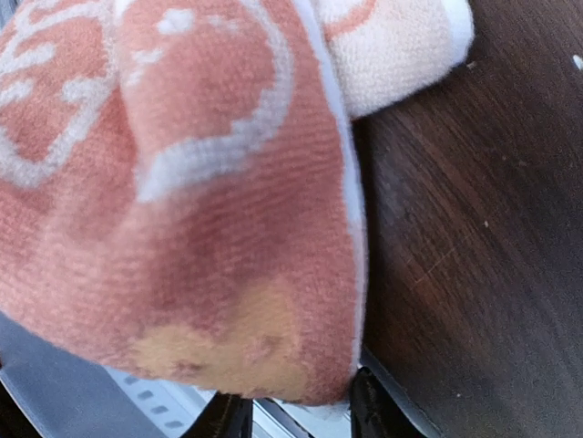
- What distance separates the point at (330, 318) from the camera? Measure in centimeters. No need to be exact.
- 8 cm
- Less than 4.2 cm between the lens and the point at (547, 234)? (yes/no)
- No
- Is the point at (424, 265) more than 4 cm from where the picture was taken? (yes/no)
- Yes
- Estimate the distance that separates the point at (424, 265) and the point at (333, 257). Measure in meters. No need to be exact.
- 0.03 m
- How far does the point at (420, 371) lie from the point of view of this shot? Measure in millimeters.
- 86 mm
